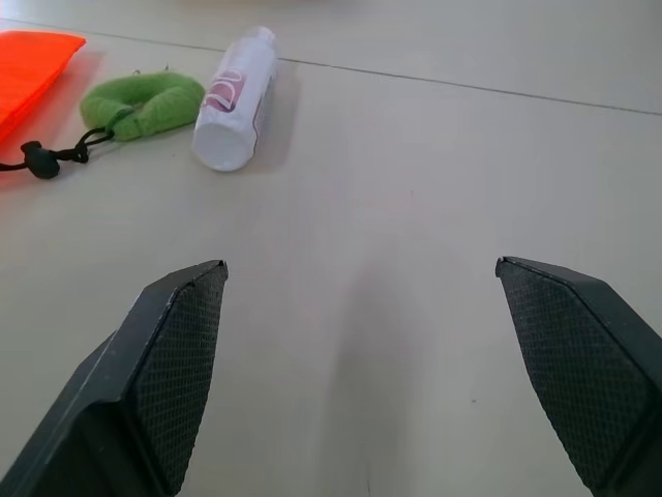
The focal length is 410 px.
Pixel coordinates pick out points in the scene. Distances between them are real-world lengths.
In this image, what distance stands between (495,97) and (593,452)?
25.4cm

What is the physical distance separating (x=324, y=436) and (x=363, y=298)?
0.053 meters

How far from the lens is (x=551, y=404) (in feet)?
0.254

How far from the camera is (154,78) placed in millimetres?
270

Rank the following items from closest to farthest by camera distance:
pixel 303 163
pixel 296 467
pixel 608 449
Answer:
pixel 608 449, pixel 296 467, pixel 303 163

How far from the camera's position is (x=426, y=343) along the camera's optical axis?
0.144 m

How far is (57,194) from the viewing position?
0.218 metres

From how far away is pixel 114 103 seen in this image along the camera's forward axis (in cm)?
25.4

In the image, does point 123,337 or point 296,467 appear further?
point 296,467

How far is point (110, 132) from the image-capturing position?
247mm

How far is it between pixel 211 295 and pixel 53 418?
0.039 m

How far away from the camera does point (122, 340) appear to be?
0.205 ft

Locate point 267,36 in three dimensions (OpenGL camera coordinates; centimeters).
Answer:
(-4.2, 15.2, -29.2)

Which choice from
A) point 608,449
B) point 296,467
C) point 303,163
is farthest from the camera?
point 303,163

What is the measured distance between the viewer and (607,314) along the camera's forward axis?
67 mm

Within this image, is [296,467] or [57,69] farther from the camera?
[57,69]

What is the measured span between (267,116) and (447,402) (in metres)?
0.208

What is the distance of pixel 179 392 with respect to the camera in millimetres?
69

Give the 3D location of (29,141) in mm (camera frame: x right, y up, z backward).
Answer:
(-184, 66, -252)

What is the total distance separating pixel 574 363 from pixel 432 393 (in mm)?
67

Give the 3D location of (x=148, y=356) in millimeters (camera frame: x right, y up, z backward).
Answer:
(-26, -16, -60)

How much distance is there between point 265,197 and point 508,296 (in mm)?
138
